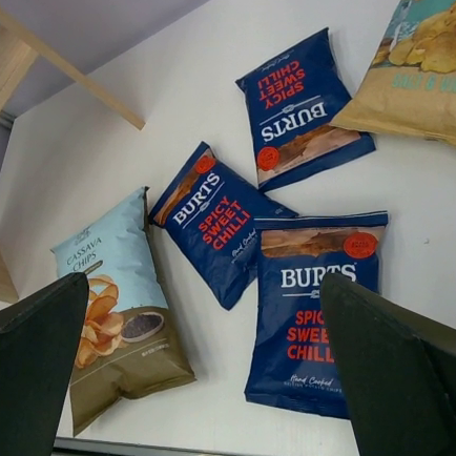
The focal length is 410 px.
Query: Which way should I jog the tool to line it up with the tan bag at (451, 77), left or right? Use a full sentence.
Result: The side of the gripper that the tan bag at (451, 77) is on is the right.
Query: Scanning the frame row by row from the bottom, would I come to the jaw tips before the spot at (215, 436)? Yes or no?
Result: No.
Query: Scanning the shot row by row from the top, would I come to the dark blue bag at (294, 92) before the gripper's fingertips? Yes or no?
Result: Yes.
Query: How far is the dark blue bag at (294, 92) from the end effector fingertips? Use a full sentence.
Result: Distance from the claw tips to the dark blue bag at (294, 92) is estimated at 40.2cm.
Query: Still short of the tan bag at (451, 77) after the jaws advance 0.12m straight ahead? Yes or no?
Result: Yes.
